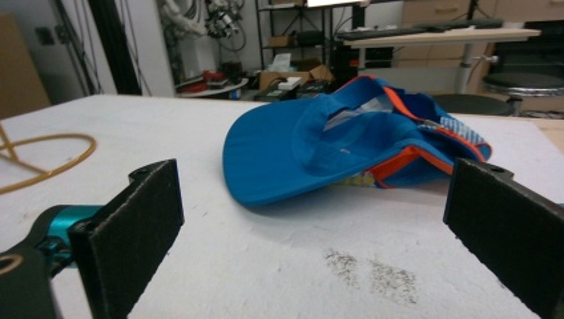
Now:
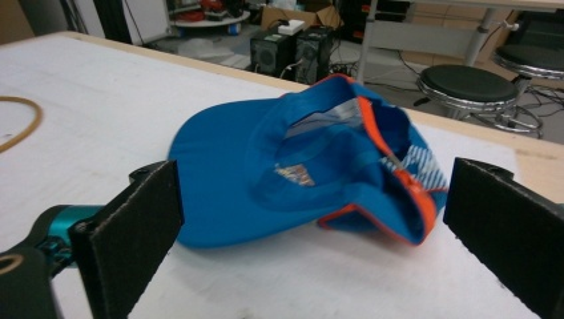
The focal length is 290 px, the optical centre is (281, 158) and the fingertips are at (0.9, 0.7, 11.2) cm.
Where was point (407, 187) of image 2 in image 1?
[451, 137]
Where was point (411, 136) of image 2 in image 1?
[439, 112]
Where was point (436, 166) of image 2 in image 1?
[470, 129]
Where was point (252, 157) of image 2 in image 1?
[298, 145]
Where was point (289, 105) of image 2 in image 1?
[323, 102]
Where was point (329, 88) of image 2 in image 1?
[354, 89]
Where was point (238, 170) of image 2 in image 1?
[288, 156]
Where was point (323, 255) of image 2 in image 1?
[389, 205]
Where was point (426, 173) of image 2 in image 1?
[462, 134]
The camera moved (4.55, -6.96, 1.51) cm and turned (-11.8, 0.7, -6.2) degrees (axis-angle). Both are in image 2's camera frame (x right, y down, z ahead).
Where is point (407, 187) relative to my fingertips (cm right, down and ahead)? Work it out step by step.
In image 1: (451, 137)
Lens distortion: small
Without the rotation = (451, 137) rotated by (11.8, -0.7, 6.2) degrees = (456, 95)
Shift in y = 95 - 187 = -92 px
Pixels from centre = 95 - 158 = -63 px
Depth = (focal length * move down - pixels from centre * move ahead) / shift = (290 * (-6.96) - (-63) * 1.51) / (-92) = (-2018.4 - (-95.13)) / (-92) = -1923.27 / (-92) = 20.9 cm
Right of the camera = (x - centre x) * depth / focal length = (407 - 281) * 20.9 / 290 = 9.1 cm
Down from the camera = (y - centre y) * depth / focal length = (187 - 158) * 20.9 / 290 = 2.1 cm
Offset = (right, down, depth) - fingertips = (9.1, 2.1, 20.9) - (0.9, 0.7, 11.2) = (8.2, 1.4, 9.7) cm
Is that point where the fingertips would close? no
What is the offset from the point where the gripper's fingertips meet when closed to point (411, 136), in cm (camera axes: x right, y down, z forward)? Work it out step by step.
In image 1: (439, 112)
Lens distortion: small
Without the rotation = (439, 112) rotated by (11.8, -0.7, 6.2) degrees = (450, 67)
Shift in y = 67 - 136 = -69 px
Pixels from centre = 67 - 158 = -91 px
Depth = (focal length * move down - pixels from centre * move ahead) / shift = (290 * (-6.96) - (-91) * 1.51) / (-69) = (-2018.4 - (-137.41)) / (-69) = -1880.99 / (-69) = 27.3 cm
Right of the camera = (x - centre x) * depth / focal length = (411 - 281) * 27.3 / 290 = 12.2 cm
Down from the camera = (y - centre y) * depth / focal length = (136 - 158) * 27.3 / 290 = -2.1 cm
Offset = (right, down, depth) - fingertips = (12.2, -2.1, 27.3) - (0.9, 0.7, 11.2) = (11.3, -2.8, 16.1) cm
Is that point where the fingertips would close? no
